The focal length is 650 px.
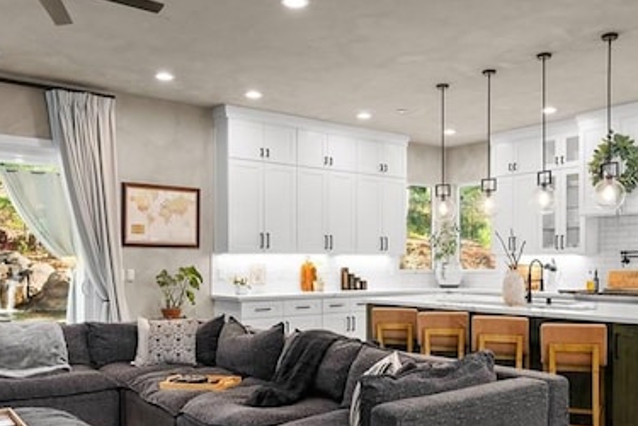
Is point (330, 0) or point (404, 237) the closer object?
point (330, 0)

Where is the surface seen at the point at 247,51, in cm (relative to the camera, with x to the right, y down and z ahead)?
(-58, -132, 559)

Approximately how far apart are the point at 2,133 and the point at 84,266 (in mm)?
1423

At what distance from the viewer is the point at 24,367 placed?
195 inches

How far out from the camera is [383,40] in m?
5.20

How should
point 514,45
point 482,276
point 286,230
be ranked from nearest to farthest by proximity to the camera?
point 514,45, point 286,230, point 482,276

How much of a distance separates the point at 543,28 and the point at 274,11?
1.97m

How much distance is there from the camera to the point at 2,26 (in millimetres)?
5164

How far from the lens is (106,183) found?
22.1 ft

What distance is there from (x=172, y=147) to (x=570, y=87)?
13.9ft

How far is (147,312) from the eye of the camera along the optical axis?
7.00 metres

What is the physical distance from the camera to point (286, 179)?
25.8 ft

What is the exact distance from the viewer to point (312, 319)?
25.2ft

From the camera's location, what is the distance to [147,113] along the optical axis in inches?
285

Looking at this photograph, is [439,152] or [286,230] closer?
[286,230]

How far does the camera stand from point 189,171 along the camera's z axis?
746 cm

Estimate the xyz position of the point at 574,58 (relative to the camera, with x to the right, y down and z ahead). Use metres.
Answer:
(2.19, -1.32, 5.53)

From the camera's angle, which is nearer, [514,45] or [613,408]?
[613,408]

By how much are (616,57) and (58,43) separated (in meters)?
4.60

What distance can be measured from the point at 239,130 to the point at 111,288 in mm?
2248

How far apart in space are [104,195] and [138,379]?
2.45m

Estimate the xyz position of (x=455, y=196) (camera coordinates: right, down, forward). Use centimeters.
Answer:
(206, -24, 970)

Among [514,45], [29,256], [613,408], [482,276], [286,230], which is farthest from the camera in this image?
[482,276]
